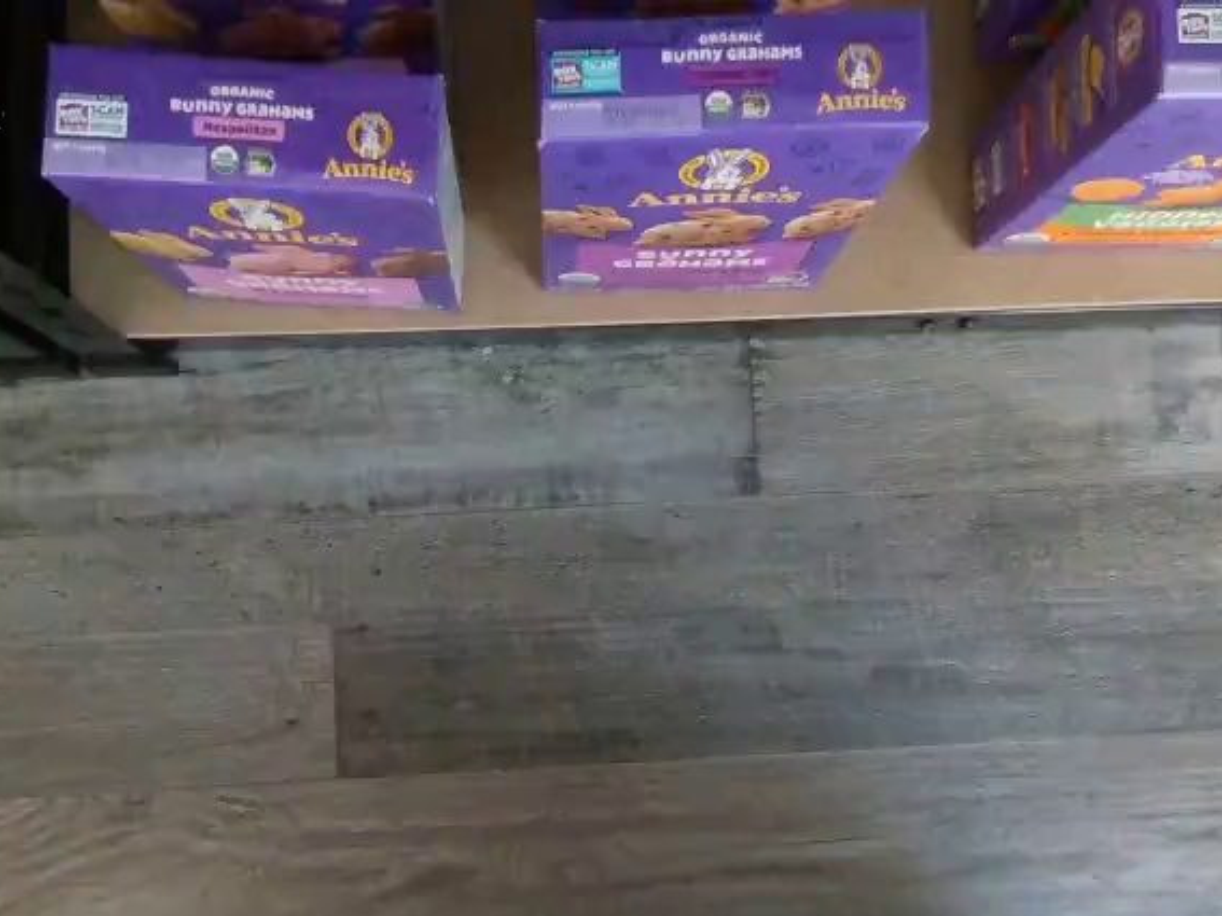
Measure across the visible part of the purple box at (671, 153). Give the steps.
Physical size ≈ 13.7 cm
Endpoints: (541, 157), (913, 148)
Size in the image = √((913 − 541)² + (157 − 148)²) = 372 px
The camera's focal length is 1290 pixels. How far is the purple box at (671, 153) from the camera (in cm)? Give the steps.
Distance = focal length × physical size / size in the image = 1290 × 13.7 / 372 = 47.5 cm
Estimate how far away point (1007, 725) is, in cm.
71.1
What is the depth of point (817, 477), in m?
0.723
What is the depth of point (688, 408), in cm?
72.5
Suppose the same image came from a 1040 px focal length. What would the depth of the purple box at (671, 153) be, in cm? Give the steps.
Distance = focal length × physical size / size in the image = 1040 × 13.7 / 372 = 38.3 cm
